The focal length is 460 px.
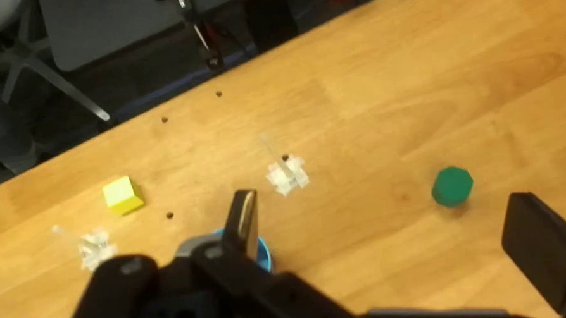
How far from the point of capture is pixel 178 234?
22.27 inches

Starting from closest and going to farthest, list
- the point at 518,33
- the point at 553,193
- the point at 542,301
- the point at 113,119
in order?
1. the point at 542,301
2. the point at 553,193
3. the point at 518,33
4. the point at 113,119

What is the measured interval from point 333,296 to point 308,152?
0.17m

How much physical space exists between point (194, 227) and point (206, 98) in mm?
173

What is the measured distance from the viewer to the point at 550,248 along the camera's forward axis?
0.433ft

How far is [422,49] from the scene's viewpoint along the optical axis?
59.8 centimetres

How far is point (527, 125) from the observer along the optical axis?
0.54 meters

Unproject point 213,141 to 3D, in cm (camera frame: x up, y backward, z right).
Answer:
(2.2, -59.8, -8.9)

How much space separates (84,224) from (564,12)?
2.181 ft

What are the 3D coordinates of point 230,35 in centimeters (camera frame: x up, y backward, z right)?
(38.5, -143.8, -16.3)

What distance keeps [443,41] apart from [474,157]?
16.3cm

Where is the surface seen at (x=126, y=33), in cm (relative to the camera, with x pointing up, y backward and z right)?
(19.4, -71.6, -24.0)

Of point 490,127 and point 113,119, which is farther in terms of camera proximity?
point 113,119

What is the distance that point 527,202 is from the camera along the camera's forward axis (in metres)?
0.14

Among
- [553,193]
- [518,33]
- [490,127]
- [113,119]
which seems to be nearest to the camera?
[553,193]

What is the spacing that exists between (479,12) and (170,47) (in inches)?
44.30

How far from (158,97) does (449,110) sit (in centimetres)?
108.7

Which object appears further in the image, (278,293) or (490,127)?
(490,127)

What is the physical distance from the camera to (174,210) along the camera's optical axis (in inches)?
22.69

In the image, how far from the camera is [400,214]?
0.53m

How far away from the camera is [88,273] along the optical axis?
0.57 metres

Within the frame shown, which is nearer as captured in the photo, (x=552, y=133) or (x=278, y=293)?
(x=278, y=293)

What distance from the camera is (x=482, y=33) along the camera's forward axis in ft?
1.94
